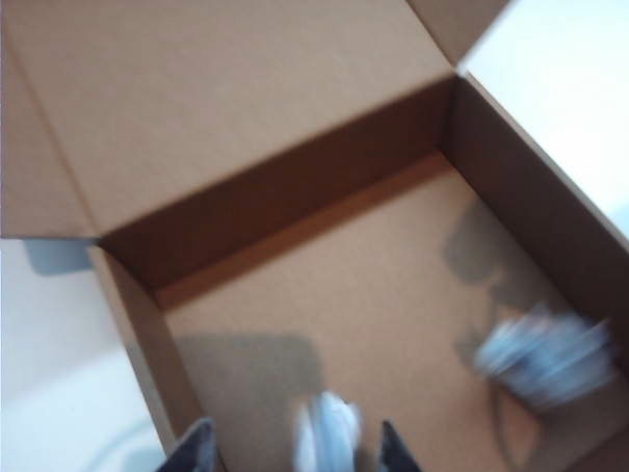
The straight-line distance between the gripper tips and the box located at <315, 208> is 7.9 inches.
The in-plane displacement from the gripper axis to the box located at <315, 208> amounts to 0.3 inches to the left and 1.4 inches down.
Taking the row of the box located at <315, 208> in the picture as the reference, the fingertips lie below it.
